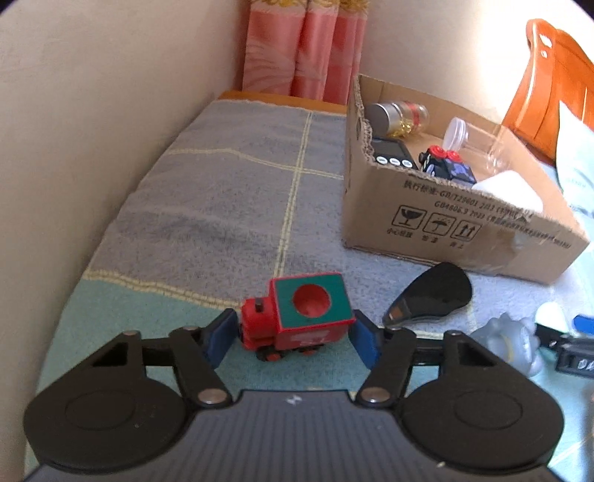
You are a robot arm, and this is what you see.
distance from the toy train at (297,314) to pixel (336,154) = 22.1 cm
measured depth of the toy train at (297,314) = 11.8 cm
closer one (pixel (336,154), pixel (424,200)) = Pixel (424,200)
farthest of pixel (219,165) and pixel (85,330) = Pixel (219,165)
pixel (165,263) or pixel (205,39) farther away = Pixel (205,39)
